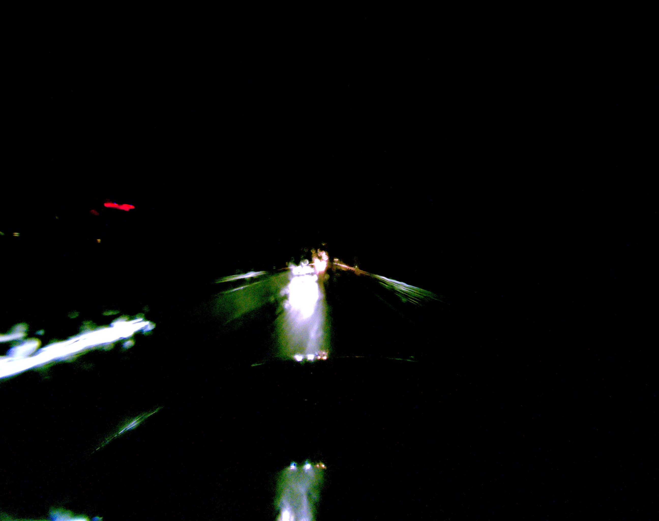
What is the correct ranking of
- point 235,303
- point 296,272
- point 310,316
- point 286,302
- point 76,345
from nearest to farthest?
point 76,345 → point 235,303 → point 310,316 → point 286,302 → point 296,272

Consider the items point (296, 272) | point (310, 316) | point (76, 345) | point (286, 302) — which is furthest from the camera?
point (296, 272)

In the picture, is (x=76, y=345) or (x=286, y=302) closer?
(x=76, y=345)

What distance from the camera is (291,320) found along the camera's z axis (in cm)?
660

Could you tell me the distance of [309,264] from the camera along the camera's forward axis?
26.7 metres

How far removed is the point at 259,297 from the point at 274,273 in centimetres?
1566

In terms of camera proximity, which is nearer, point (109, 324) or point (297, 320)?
point (109, 324)

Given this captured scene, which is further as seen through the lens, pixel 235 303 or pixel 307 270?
pixel 307 270

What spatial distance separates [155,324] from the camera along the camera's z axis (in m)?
3.63

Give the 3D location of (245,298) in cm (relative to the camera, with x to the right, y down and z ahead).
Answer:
(-253, 111, 706)

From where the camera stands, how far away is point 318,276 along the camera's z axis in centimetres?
2643

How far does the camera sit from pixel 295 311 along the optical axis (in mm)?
7449

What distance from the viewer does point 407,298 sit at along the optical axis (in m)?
8.67

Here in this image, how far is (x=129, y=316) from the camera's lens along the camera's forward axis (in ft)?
11.8

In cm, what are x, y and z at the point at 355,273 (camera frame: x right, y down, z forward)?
(229, 150, 2678)

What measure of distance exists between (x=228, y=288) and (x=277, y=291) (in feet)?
21.9

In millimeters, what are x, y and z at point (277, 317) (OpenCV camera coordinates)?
(-1549, 1589, 6757)

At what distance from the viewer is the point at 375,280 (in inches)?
589

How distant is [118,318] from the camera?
3.51 metres

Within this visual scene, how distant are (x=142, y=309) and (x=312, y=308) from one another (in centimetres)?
484

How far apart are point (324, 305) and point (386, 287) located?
15.4ft

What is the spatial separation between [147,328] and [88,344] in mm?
690

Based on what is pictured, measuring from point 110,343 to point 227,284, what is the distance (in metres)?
3.08
